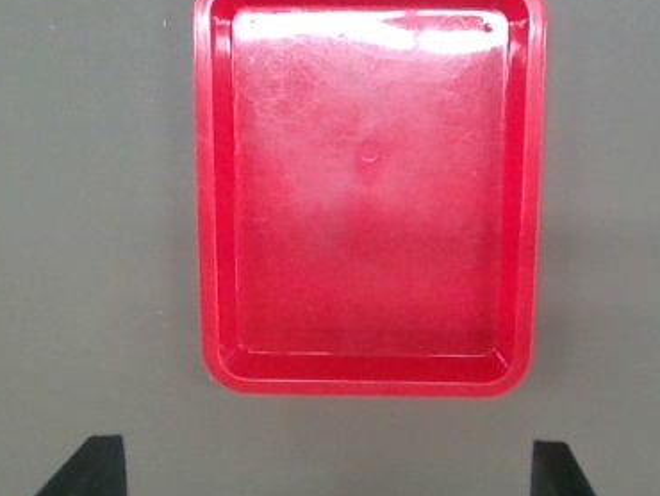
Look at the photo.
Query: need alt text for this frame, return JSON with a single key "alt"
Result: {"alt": "Empty red plastic tray on a plain grey surface, with two dark gripper tips at the bottom edge"}
Query: Is it more than 10 inches from the camera to the surface at (616, 382)? Answer yes or no.
Result: Yes.
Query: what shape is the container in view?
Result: It's a rectangle with rounded corners and a raised rim.
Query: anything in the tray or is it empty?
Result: The tray is empty.
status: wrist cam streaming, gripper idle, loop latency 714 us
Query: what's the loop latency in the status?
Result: The loop latency is 714 us.
